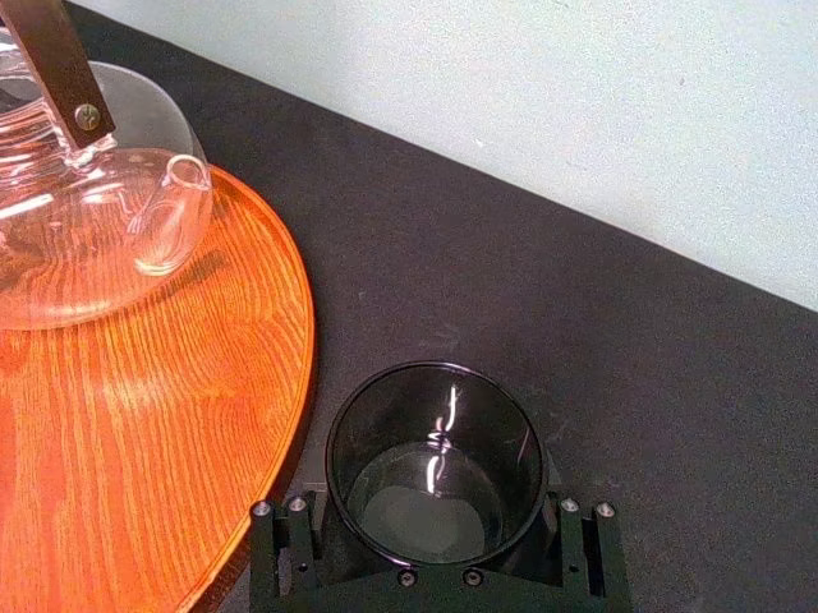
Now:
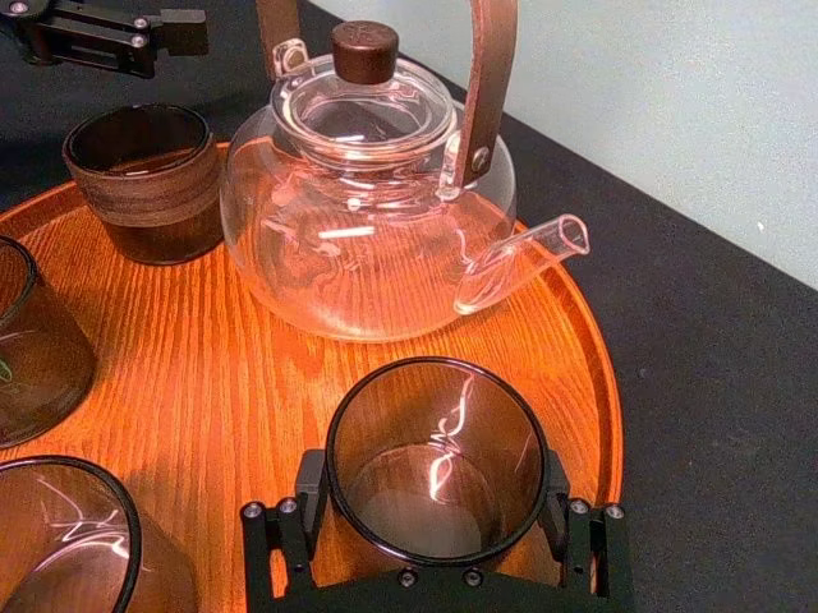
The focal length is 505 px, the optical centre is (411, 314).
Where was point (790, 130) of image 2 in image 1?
[467, 49]
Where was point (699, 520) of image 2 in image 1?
hidden
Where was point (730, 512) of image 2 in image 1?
hidden
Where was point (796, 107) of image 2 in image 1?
[463, 27]
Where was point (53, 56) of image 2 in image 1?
out of view
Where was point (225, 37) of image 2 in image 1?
out of view
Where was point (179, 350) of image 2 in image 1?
out of view
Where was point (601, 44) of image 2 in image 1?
out of view
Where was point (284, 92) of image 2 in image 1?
out of view
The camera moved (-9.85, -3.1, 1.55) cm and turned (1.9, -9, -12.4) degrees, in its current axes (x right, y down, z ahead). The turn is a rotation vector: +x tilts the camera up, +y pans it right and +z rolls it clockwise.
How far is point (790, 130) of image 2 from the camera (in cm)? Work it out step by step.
In image 1: (467, 49)
Lens distortion: small
Corrected for the turn = (467, 49) rotated by (-1.9, 9, 12.4) degrees = (603, 87)
Disparity in x = 603 - 790 = -187 px
Pixels from centre = 603 - 411 = 192 px
Depth = (focal length * move right - pixels from centre * move ahead) / disparity = (505 * (-9.85) - 192 * 1.55) / (-187) = (-4974.25 - 297.6) / (-187) = -5271.85 / (-187) = 28.2 cm
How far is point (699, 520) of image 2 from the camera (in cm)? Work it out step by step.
In image 1: hidden, so can't triangulate
Estimated depth ≈ 20.1 cm
